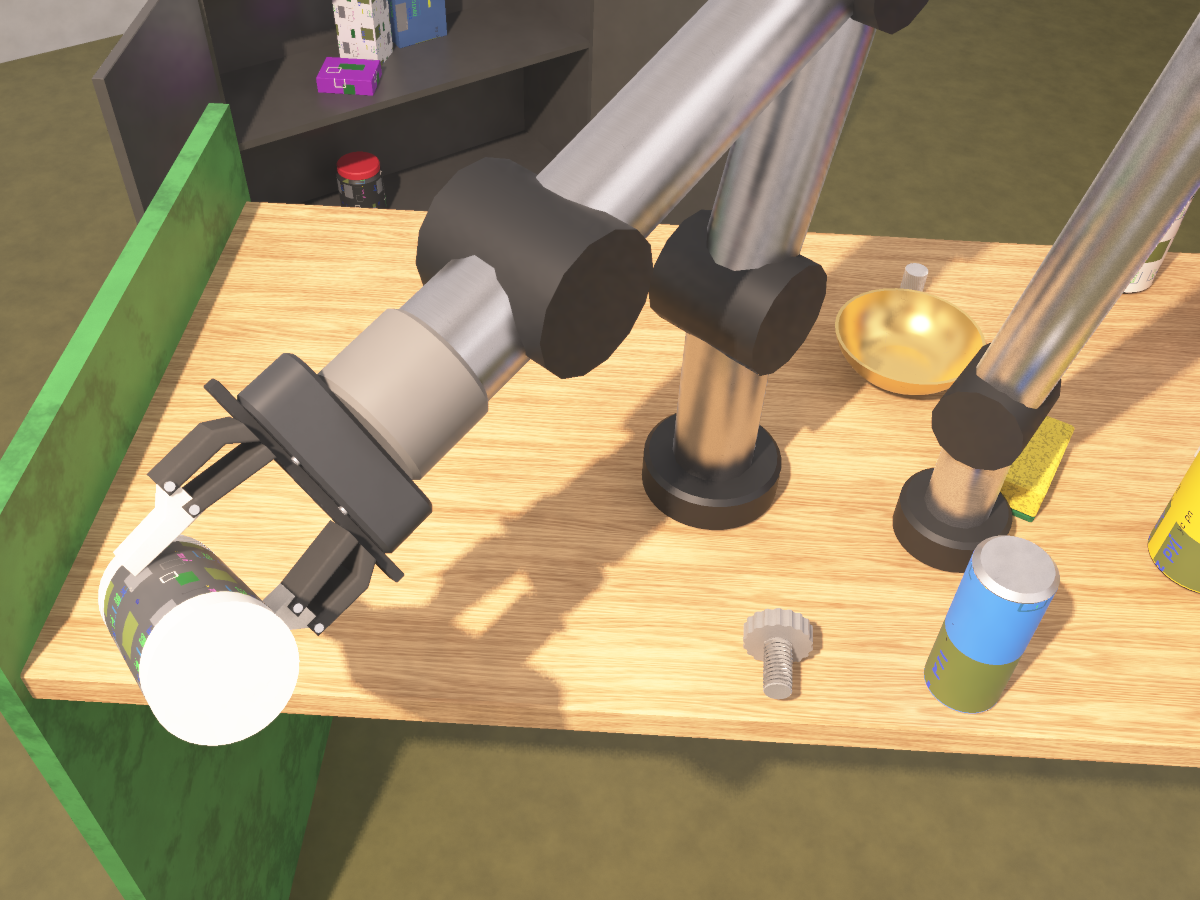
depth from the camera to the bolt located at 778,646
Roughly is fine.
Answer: 76 centimeters
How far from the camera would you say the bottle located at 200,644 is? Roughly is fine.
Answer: 43 centimeters
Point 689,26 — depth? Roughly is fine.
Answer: 60 centimeters
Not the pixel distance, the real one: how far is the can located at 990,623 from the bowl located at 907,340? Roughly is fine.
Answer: 40 centimeters
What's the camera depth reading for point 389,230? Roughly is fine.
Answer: 114 centimeters
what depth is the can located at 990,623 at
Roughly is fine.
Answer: 69 centimeters
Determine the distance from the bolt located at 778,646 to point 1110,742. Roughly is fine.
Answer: 23 centimeters
